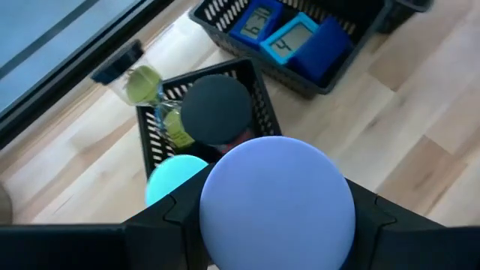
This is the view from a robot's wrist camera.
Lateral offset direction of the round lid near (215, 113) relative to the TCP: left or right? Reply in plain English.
Confirmed: left.
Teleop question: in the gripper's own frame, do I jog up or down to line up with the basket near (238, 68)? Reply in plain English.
You'd move up.
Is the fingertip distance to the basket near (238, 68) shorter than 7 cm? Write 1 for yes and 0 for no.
0
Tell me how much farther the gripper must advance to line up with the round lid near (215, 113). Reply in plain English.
Roughly 5.0 cm.
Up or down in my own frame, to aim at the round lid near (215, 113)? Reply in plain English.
Move up in the image.
